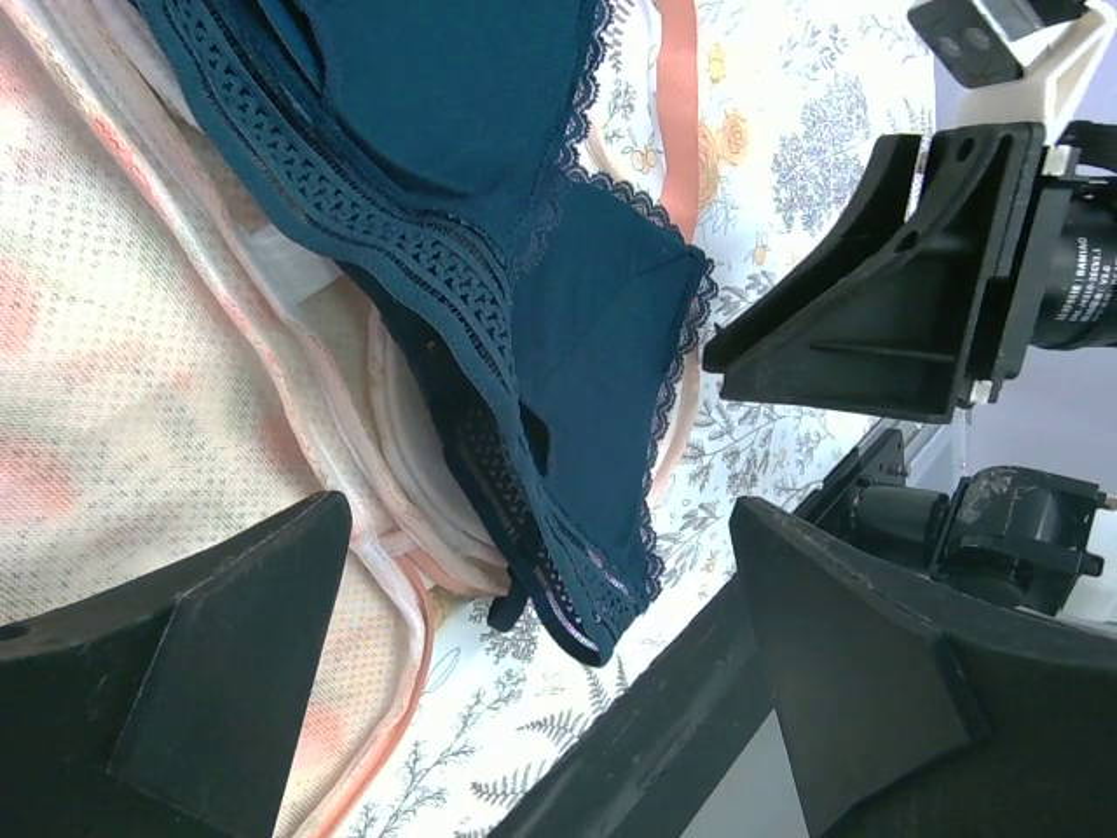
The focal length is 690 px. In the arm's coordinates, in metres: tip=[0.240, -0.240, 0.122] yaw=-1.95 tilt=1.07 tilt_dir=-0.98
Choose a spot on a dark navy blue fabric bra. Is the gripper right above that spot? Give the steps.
Dark navy blue fabric bra: pixel (402, 131)
Where the gripper would land: (335, 469)
Error right in the picture ~ -0.003 m
Error up in the picture ~ 0.091 m
Picture right, in the arm's axes = (cos(yaw), sin(yaw)) = (cos(-1.95), sin(-1.95)) = (-0.370, -0.929)
Picture up, in the arm's axes = (-sin(yaw), cos(yaw)) = (0.929, -0.370)
Move = error right * picture right + error up * picture up = -0.003 * (-0.370, -0.929) + 0.091 * (0.929, -0.370) = (0.086, -0.031) m
Goal = tip + move = (0.240, -0.240) + (0.086, -0.031) = (0.326, -0.271) m
Length of the move = sqrt(0.086**2 + (-0.031)**2) = 0.091 m
Lined up (within 0.02 m)? 0.091 >= 0.02, so no
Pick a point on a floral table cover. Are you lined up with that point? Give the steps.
Floral table cover: pixel (805, 79)
Where the gripper would land: (335, 469)
Error right in the picture ~ 0.316 m
Error up in the picture ~ 0.213 m
Picture right, in the arm's axes = (cos(yaw), sin(yaw)) = (cos(-1.95), sin(-1.95)) = (-0.370, -0.929)
Picture up, in the arm's axes = (-sin(yaw), cos(yaw)) = (0.929, -0.370)
Move = error right * picture right + error up * picture up = 0.316 * (-0.370, -0.929) + 0.213 * (0.929, -0.370) = (0.081, -0.372) m
Goal = tip + move = (0.240, -0.240) + (0.081, -0.372) = (0.321, -0.612) m
Length of the move = sqrt(0.081**2 + (-0.372)**2) = 0.381 m
Lined up (within 0.02 m)? 0.381 >= 0.02, so no
